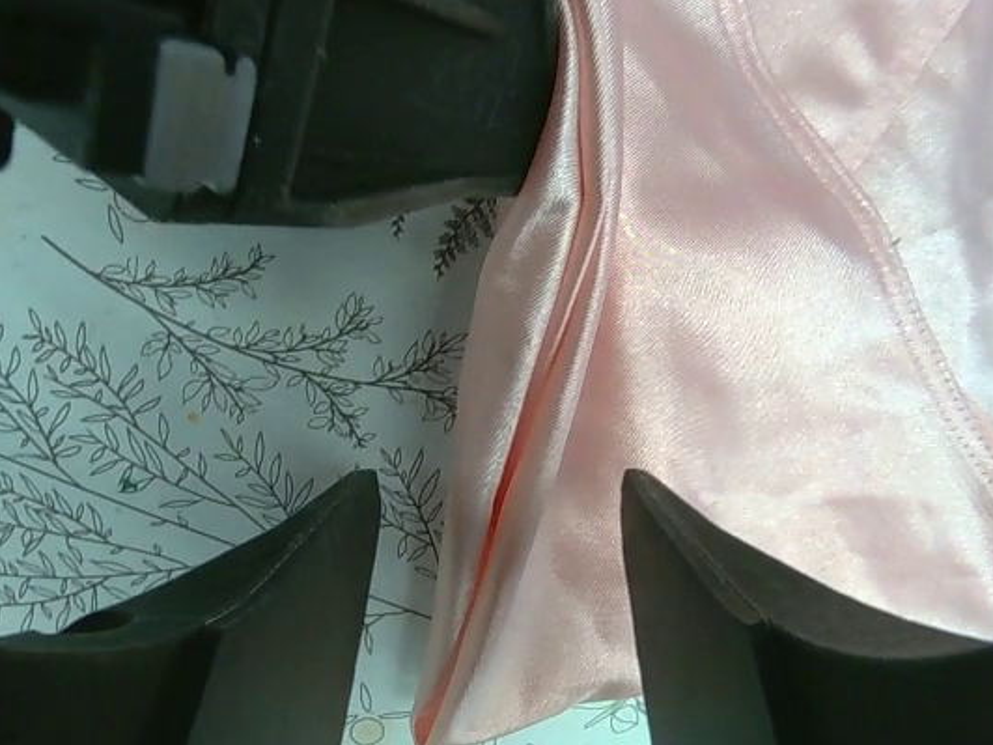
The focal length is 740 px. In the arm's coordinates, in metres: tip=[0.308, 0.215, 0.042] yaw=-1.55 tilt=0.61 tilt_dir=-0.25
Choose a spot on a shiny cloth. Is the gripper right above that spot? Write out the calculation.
Shiny cloth: pixel (792, 282)
Spot straight below the gripper: (496, 486)
Gap right in the picture ≈ 0.078 m
Gap up in the picture ≈ 0.035 m
Picture right, in the arm's axes = (cos(yaw), sin(yaw)) = (cos(-1.55), sin(-1.55)) = (0.021, -1.000)
Picture up, in the arm's axes = (-sin(yaw), cos(yaw)) = (1.000, 0.021)
Move = gap right × picture right + gap up × picture up = 0.078 × (0.021, -1.000) + 0.035 × (1.000, 0.021) = (0.037, -0.077) m
Goal = tip + move = (0.308, 0.215) + (0.037, -0.077) = (0.345, 0.138) m
Length of the move = √(0.037² + (-0.077)²) = 0.085 m
Lined up (within 0.02 m)? 0.085 ≥ 0.02, so no
